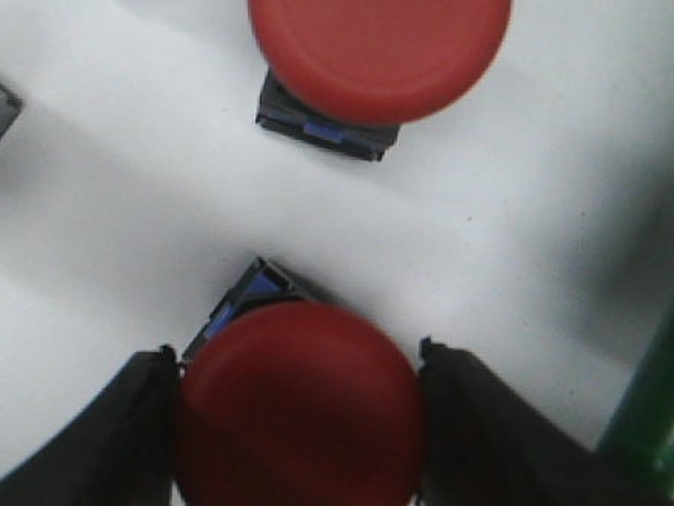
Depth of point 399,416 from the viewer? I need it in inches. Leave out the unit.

4.5

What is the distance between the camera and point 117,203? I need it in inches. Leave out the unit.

7.0

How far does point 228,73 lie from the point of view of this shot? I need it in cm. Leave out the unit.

17.9

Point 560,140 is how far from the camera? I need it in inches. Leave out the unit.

7.4

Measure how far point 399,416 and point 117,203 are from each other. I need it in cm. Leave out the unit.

9.6

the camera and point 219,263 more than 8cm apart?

Yes.

